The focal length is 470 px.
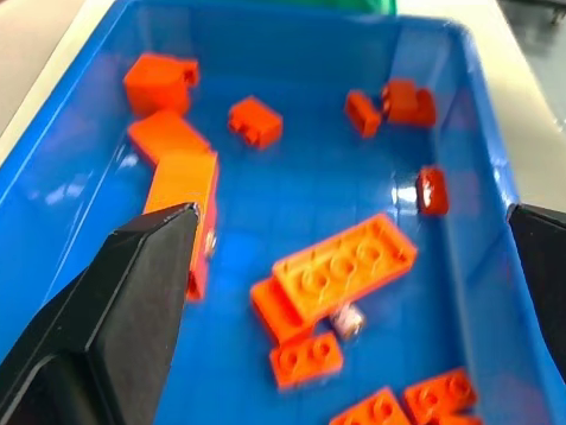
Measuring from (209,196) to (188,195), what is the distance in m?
0.011

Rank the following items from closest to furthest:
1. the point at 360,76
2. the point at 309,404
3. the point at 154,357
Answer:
the point at 154,357 < the point at 309,404 < the point at 360,76

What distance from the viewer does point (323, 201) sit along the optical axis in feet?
0.865

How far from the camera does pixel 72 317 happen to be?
65mm

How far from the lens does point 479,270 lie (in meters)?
0.208

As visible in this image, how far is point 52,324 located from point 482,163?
20.5cm

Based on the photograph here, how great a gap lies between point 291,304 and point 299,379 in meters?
0.031

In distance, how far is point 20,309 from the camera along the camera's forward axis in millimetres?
206

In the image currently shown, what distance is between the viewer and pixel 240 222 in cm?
25.3

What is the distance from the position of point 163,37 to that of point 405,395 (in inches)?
10.27

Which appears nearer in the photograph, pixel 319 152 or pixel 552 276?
pixel 552 276

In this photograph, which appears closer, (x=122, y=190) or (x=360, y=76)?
(x=122, y=190)

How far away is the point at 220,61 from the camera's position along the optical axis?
320mm

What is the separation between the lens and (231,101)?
1.025 ft

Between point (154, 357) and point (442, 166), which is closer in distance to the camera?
point (154, 357)

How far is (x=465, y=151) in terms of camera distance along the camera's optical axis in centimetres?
24.4

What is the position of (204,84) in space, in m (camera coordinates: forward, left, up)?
(0.323, 0.053, 0.088)

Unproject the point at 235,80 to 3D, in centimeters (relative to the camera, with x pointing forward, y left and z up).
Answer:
(32.6, 3.3, 9.2)

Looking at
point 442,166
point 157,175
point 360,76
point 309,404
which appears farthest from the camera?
point 360,76

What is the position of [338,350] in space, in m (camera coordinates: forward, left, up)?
(0.203, -0.024, -0.059)

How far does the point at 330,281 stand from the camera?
0.687 feet

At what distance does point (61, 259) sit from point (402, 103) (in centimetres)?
21.8

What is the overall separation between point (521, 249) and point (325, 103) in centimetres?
23.7
